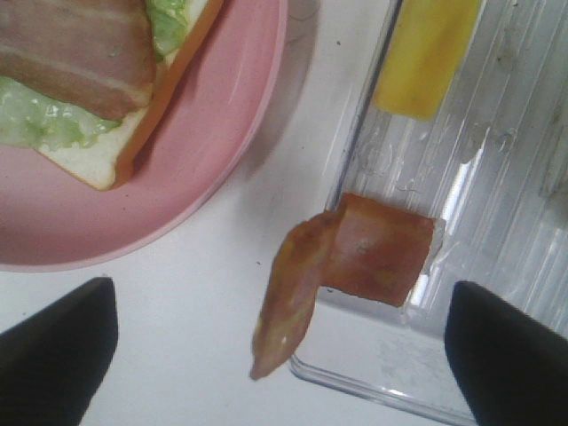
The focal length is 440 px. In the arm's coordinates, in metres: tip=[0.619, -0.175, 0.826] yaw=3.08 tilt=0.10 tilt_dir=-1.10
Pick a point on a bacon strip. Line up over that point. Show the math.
Bacon strip: pixel (83, 52)
Spot straight below the gripper: (285, 312)
Offset right in the picture ≈ -0.075 m
Offset up in the picture ≈ 0.067 m
Picture right, in the arm's axes = (cos(yaw), sin(yaw)) = (cos(3.08), sin(3.08)) = (-0.998, 0.062)
Picture up, in the arm's axes = (-sin(yaw), cos(yaw)) = (-0.062, -0.998)
Move = offset right · picture right + offset up · picture up = -0.075 · (-0.998, 0.062) + 0.067 · (-0.062, -0.998) = (0.071, -0.072) m
New position = tip + move = (0.619, -0.175) + (0.071, -0.072) = (0.690, -0.247) m
Length of the move = √(0.071² + (-0.072)²) = 0.101 m
Lined up to begin with (within 0.02 m)? 0.101 ≥ 0.02, so no
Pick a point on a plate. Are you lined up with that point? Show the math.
Plate: pixel (59, 225)
Spot straight below the gripper: (285, 312)
Offset right in the picture ≈ -0.099 m
Offset up in the picture ≈ -0.004 m
Picture right, in the arm's axes = (cos(yaw), sin(yaw)) = (cos(3.08), sin(3.08)) = (-0.998, 0.062)
Picture up, in the arm's axes = (-sin(yaw), cos(yaw)) = (-0.062, -0.998)
Move = offset right · picture right + offset up · picture up = -0.099 · (-0.998, 0.062) + (-0.004) · (-0.062, -0.998) = (0.099, -0.002) m
New position = tip + move = (0.619, -0.175) + (0.099, -0.002) = (0.718, -0.177) m
Length of the move = √(0.099² + (-0.002)²) = 0.099 m
Lined up (within 0.02 m)? 0.099 ≥ 0.02, so no
